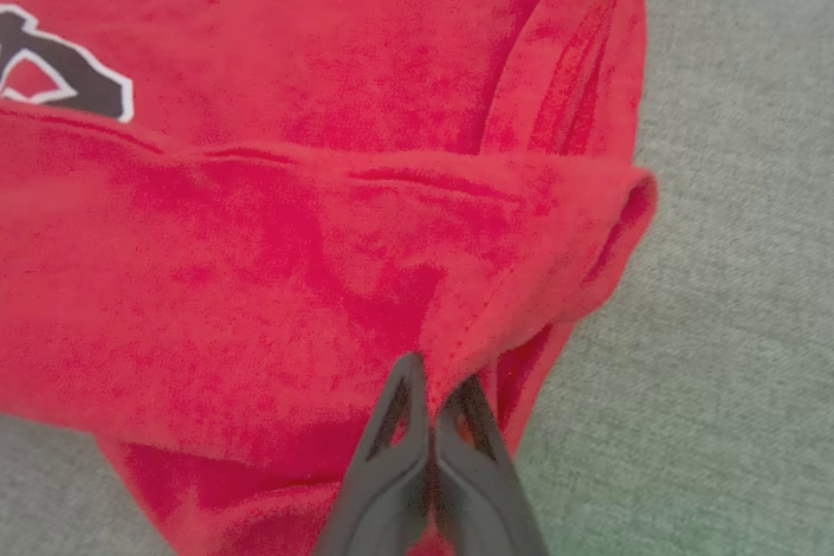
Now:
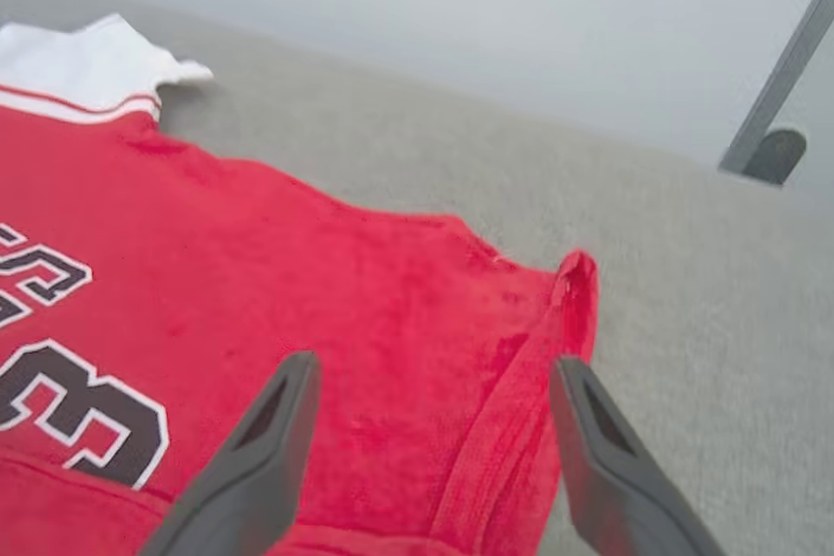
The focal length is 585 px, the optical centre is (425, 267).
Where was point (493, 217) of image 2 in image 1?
out of view
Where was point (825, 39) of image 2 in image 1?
out of view
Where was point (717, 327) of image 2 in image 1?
out of view
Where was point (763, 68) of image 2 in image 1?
out of view
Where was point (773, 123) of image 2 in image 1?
out of view
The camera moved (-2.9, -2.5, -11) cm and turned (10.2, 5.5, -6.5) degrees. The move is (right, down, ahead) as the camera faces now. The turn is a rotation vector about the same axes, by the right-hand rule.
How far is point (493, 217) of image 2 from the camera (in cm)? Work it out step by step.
In image 1: out of view, so can't triangulate
Depth ≈ 31.0 cm
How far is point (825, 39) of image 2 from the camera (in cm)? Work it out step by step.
In image 1: out of view, so can't triangulate
Depth ≈ 54.2 cm
